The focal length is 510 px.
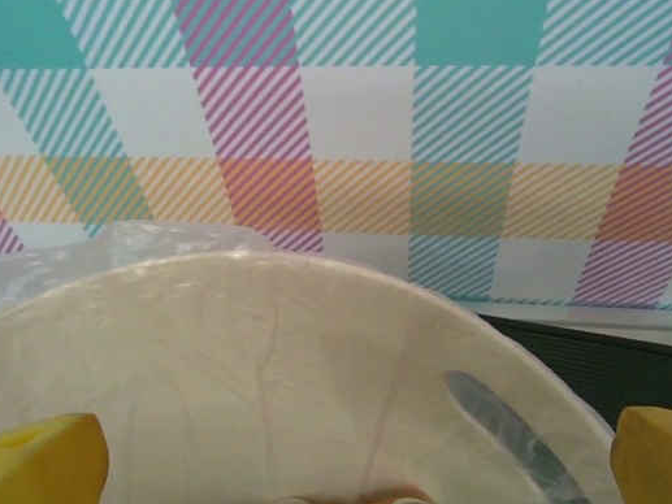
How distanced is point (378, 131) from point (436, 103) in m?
0.05

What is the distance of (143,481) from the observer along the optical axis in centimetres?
27.4

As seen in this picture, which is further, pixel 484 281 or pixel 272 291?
pixel 484 281

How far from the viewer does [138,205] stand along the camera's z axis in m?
0.52

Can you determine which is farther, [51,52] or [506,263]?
[506,263]

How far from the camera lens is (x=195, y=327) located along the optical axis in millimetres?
221

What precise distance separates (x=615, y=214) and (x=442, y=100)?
0.651ft

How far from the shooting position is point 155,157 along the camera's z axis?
0.47 meters

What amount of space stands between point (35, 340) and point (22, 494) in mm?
138

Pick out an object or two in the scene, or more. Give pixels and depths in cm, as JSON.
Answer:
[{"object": "bin among others", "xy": [252, 389], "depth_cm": 25.4}]

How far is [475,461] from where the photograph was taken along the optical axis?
0.21 meters

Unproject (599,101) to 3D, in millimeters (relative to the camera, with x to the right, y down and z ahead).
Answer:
(200, -114, 378)

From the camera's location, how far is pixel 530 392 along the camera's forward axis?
15.8 cm

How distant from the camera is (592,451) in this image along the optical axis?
0.14 metres

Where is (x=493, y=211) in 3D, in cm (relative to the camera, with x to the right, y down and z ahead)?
(14.6, -3.8, 46.9)

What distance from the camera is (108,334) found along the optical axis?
209mm

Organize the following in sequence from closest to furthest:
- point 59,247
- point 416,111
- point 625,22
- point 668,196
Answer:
point 59,247
point 625,22
point 416,111
point 668,196

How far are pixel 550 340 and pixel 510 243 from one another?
10.9 centimetres
